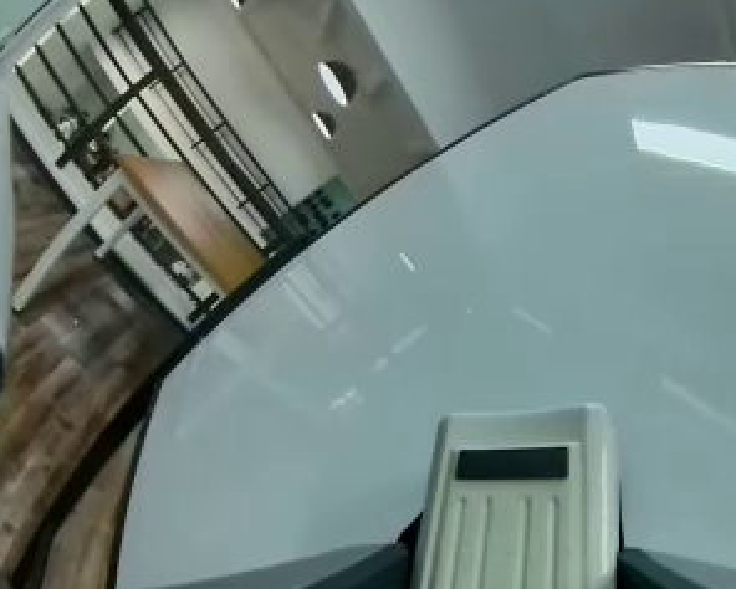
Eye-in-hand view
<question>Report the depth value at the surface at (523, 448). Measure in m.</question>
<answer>0.085</answer>
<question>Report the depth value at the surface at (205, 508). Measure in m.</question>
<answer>0.228</answer>
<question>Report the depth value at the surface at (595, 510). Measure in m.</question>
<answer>0.066</answer>
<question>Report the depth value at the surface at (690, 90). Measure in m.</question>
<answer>0.294</answer>
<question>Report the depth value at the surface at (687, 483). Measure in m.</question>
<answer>0.072</answer>
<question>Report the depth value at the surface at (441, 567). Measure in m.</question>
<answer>0.075</answer>
